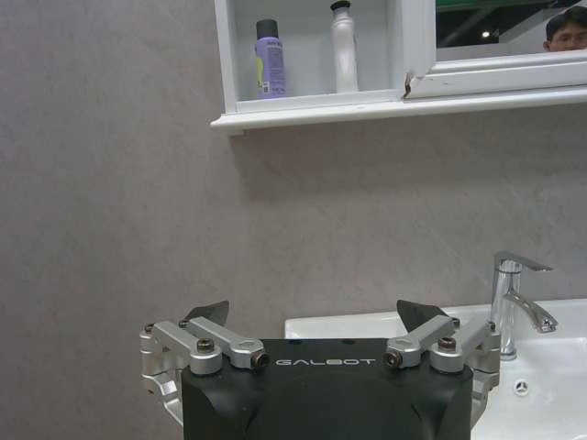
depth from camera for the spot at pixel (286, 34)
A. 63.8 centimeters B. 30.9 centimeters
A. 63.8 centimeters
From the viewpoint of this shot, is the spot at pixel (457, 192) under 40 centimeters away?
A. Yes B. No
B. No
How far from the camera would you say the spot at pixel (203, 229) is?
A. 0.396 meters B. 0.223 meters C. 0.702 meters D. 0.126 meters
C. 0.702 meters
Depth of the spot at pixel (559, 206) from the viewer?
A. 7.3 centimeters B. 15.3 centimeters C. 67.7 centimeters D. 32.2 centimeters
C. 67.7 centimeters
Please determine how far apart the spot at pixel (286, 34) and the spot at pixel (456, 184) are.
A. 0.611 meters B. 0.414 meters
B. 0.414 meters
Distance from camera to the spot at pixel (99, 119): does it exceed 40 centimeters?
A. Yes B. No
A. Yes
